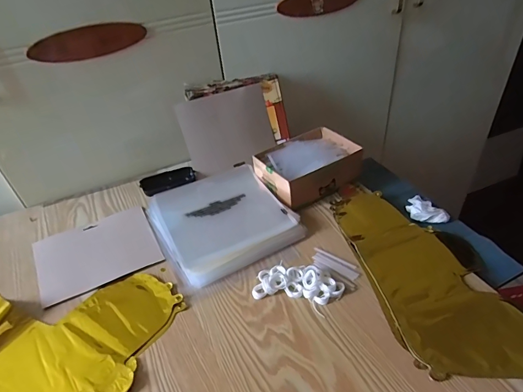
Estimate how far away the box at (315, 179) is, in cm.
72.9
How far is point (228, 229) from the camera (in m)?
0.657
